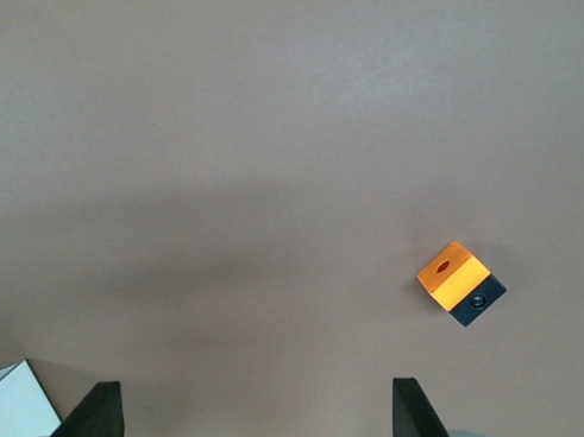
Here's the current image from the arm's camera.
Euclidean distance the orange square block located at column 459, row 283 to the spot at column 233, row 403 - 37.4 cm.
the orange square block located at column 459, row 283 observed depth - 56.1 cm.
the spot at column 264, row 343 camera range - 66.5 cm.
